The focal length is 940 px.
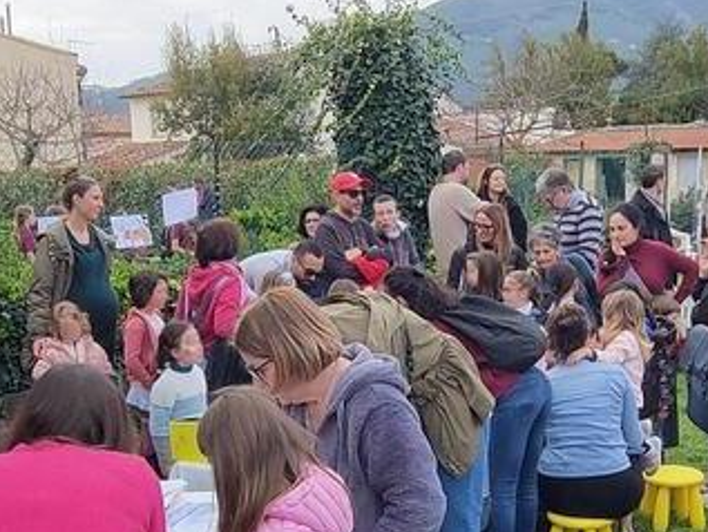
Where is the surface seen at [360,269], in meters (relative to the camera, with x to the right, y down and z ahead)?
(0.06, 0.02, 5.68)

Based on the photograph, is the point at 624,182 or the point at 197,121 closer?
the point at 624,182

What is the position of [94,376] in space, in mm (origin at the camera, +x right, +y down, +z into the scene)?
(-555, 242, 2198)

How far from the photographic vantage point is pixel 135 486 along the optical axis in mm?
2073

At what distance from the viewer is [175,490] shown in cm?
378

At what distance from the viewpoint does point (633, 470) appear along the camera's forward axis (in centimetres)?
439

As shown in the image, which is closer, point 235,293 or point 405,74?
point 235,293

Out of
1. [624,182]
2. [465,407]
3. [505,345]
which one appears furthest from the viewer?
[624,182]

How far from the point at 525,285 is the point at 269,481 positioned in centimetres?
288

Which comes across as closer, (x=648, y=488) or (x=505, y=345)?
(x=505, y=345)

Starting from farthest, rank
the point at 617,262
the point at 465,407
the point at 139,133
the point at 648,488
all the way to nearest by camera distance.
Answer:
the point at 139,133, the point at 617,262, the point at 648,488, the point at 465,407

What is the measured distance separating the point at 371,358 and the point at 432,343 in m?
0.63

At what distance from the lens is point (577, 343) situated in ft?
14.5

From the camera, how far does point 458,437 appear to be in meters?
3.30

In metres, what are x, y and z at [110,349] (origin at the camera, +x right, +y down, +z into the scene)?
(-1.47, 0.52, 6.18)

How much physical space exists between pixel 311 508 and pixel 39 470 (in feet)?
2.13

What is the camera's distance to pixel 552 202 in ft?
22.7

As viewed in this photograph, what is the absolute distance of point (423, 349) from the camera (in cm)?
330

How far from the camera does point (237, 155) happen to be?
19.9 metres

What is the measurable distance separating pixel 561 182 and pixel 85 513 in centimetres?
546

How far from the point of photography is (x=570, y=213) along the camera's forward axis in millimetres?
6847

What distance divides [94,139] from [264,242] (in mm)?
34194

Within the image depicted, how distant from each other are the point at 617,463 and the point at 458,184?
128 inches
